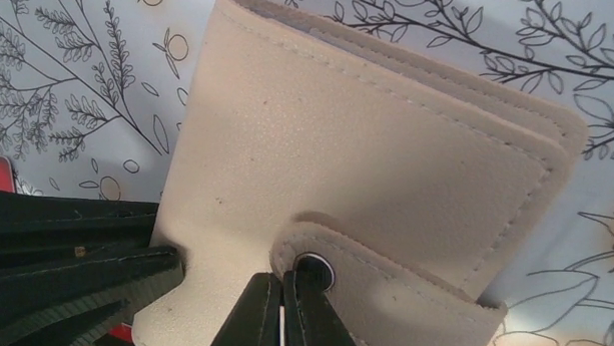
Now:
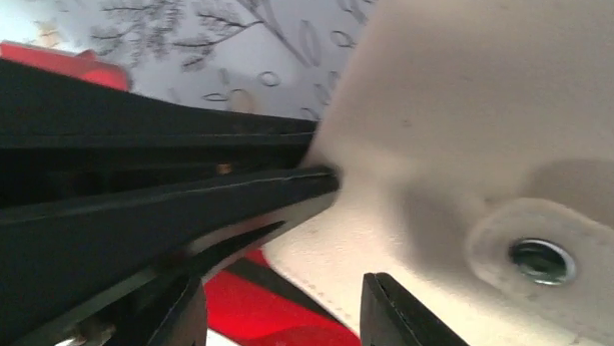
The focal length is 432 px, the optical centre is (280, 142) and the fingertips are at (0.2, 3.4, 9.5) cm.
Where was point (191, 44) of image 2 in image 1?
[65, 137]
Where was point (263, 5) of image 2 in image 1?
[121, 102]
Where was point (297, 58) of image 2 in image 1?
[152, 147]
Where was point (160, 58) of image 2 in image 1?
[40, 150]
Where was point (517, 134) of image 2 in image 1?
[287, 198]
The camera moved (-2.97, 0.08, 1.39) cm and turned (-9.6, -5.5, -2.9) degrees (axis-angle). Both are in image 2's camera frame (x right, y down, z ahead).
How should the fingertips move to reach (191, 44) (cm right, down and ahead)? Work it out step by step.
In image 1: (65, 137)
Lens distortion: small
Corrected for the turn = (65, 137) rotated by (9.6, 5.5, 2.9) degrees = (114, 56)
Shift in x = 114 − 191 = -77 px
Pixels from centre = 114 − 280 = -166 px
Depth = (focal length × move right − pixels from centre × move ahead) / shift = (432 × (-2.97) − (-166) × 1.39) / (-77) = (-1283.04 − (-230.74)) / (-77) = -1052.3 / (-77) = 13.7 cm
Right of the camera = (x − centre x) × depth / focal length = (191 − 280) × 13.7 / 432 = -2.8 cm
Down from the camera = (y − centre y) × depth / focal length = (44 − 142) × 13.7 / 432 = -3.1 cm
From the fingertips = (right, down, depth) − fingertips = (-2.8, -3.1, 13.7) − (0.2, 3.4, 9.5) = (-3.0, -6.5, 4.2) cm
If I closed now, would that point be between the fingertips? no
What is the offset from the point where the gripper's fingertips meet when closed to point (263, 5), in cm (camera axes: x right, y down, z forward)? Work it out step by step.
In image 1: (121, 102)
Lens distortion: small
Corrected for the turn = (121, 102) rotated by (9.6, 5.5, 2.9) degrees = (167, 22)
Shift in x = 167 − 263 = -96 px
Pixels from centre = 167 − 280 = -113 px
Depth = (focal length × move right − pixels from centre × move ahead) / shift = (432 × (-2.97) − (-113) × 1.39) / (-96) = (-1283.04 − (-157.07)) / (-96) = -1125.97 / (-96) = 11.7 cm
Right of the camera = (x − centre x) × depth / focal length = (263 − 280) × 11.7 / 432 = -0.5 cm
Down from the camera = (y − centre y) × depth / focal length = (5 − 142) × 11.7 / 432 = -3.7 cm
From the fingertips = (right, down, depth) − fingertips = (-0.5, -3.7, 11.7) − (0.2, 3.4, 9.5) = (-0.7, -7.1, 2.2) cm
If I closed now, would that point be between the fingertips? no
